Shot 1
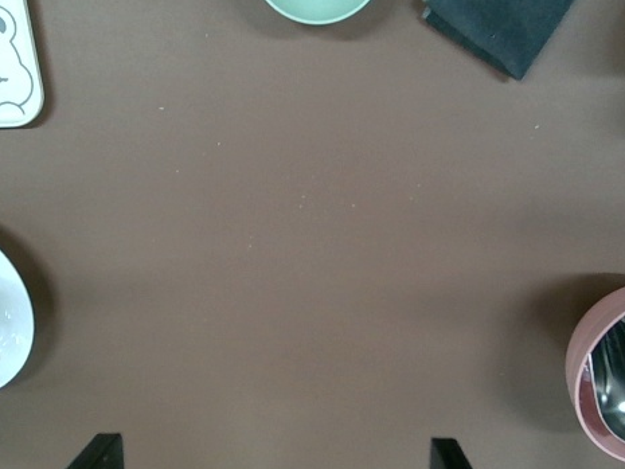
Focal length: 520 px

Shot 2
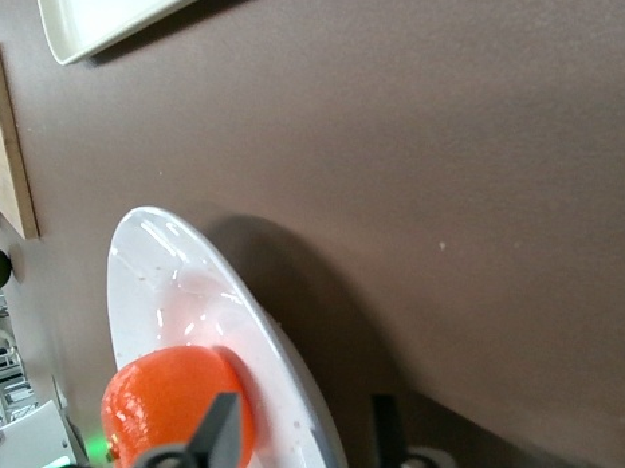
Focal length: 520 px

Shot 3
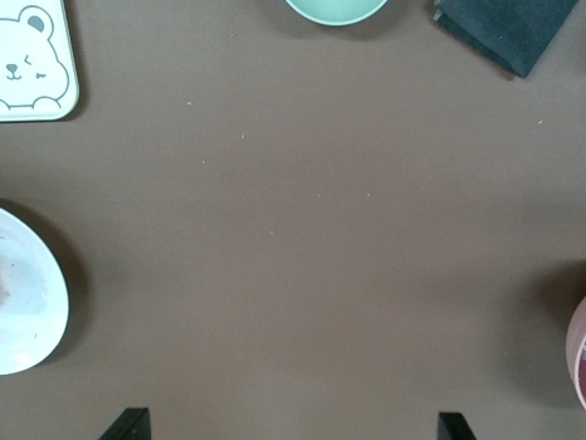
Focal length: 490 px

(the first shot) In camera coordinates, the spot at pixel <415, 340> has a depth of 58.2 cm.
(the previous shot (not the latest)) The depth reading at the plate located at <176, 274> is 24.6 cm.
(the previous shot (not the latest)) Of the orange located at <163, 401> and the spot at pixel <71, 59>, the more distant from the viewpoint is the spot at pixel <71, 59>.
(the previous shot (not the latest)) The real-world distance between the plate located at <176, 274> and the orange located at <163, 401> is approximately 5.8 cm.
